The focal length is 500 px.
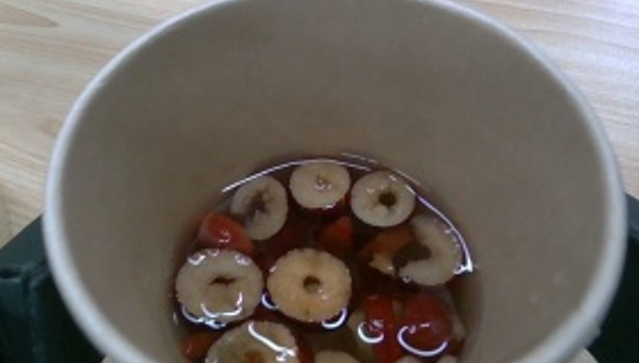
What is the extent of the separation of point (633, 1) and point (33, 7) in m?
0.275

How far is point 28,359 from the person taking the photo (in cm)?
6.1

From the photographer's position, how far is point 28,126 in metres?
0.177

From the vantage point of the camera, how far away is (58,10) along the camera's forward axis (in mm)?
223

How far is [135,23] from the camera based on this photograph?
21.6cm

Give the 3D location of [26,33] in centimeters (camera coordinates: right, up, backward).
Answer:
(-13.1, 6.6, -21.2)

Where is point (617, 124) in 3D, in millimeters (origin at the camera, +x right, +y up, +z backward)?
(106, 20, -180)

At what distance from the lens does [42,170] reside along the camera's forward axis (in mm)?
165

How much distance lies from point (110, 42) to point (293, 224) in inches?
6.08

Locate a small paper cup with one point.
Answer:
[332,202]

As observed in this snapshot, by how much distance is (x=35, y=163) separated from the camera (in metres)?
0.167

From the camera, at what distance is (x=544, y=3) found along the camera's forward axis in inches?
8.84

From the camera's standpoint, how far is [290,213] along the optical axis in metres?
0.099
